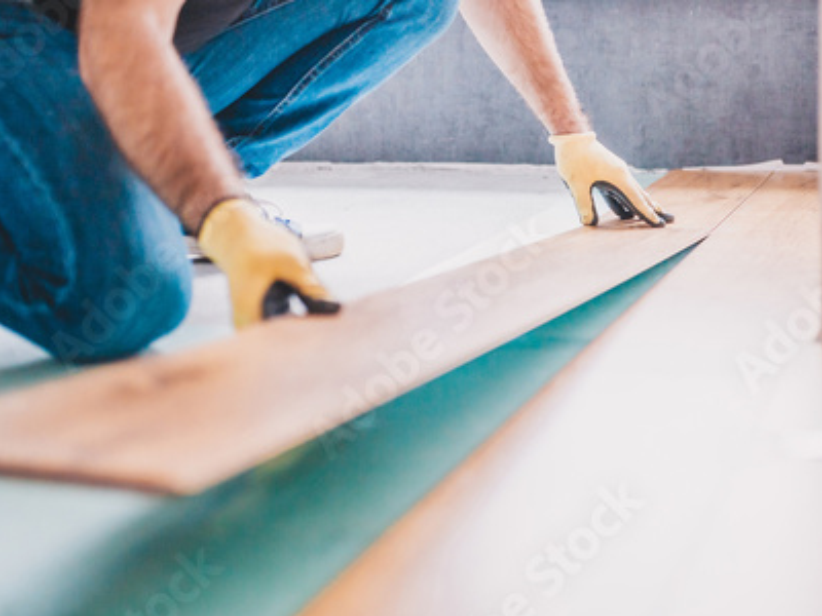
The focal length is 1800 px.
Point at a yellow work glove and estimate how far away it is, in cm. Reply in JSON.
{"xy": [259, 263], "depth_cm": 199.0}
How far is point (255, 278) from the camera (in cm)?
200.0
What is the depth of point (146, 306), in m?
2.29
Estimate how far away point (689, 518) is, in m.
1.75
